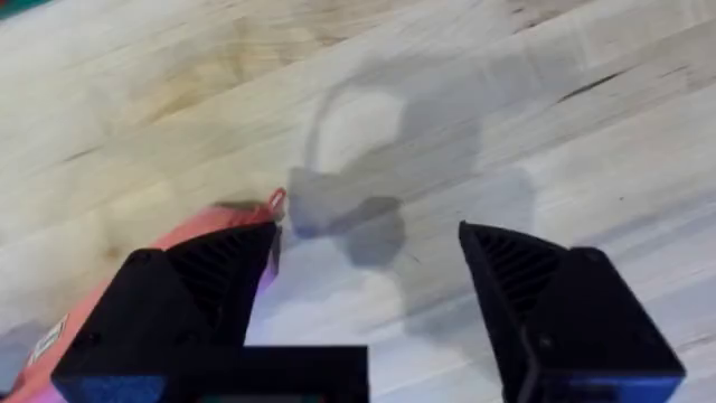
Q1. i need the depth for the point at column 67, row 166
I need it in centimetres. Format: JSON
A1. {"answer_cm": 33.2}

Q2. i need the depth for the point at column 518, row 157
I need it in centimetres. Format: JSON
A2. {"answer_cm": 32.1}

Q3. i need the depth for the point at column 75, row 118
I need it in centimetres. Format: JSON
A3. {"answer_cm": 32.7}

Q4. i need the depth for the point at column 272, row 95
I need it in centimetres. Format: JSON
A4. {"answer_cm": 32.0}

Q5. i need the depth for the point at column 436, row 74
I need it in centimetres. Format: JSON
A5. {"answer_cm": 31.4}

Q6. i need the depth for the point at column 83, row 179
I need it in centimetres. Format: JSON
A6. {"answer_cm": 33.3}

